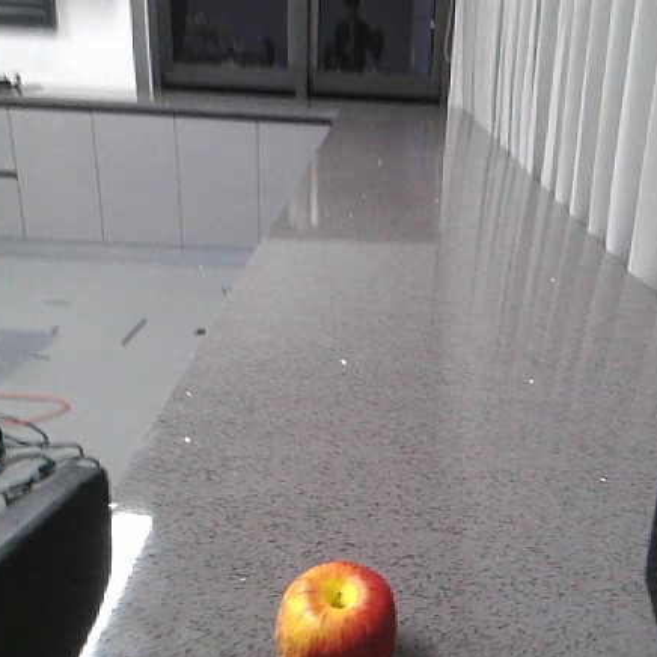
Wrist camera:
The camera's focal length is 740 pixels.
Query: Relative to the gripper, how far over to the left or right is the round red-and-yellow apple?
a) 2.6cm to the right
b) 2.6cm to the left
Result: b
